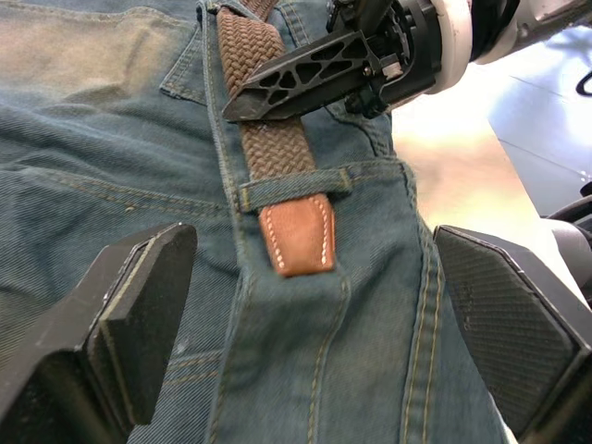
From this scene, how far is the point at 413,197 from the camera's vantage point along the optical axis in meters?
0.211

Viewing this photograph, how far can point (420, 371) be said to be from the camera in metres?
0.165

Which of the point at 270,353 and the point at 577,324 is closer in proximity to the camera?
the point at 577,324

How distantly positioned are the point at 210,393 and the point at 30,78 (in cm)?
21.6

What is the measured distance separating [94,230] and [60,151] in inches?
2.14

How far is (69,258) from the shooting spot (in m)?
0.167

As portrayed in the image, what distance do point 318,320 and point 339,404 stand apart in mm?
36

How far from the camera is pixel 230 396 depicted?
151mm

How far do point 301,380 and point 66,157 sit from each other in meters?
0.166

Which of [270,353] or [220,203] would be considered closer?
[270,353]

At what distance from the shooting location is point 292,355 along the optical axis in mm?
162

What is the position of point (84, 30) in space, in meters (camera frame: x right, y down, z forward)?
(-0.143, -0.130, 0.246)

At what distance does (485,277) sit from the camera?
7.8cm

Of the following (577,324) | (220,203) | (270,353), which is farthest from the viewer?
(220,203)

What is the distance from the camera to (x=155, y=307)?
7.1cm

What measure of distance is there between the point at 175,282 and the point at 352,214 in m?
0.133

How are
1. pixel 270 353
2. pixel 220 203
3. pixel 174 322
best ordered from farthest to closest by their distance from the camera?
pixel 220 203
pixel 270 353
pixel 174 322

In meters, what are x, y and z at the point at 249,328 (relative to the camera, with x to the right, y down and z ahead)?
(-0.020, 0.046, 0.158)

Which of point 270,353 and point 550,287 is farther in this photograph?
point 270,353

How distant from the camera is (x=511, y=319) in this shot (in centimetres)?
6.9

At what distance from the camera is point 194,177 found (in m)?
0.206

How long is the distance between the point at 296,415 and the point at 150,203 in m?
0.125

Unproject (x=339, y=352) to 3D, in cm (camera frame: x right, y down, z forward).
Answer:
(2.0, 6.0, 16.7)
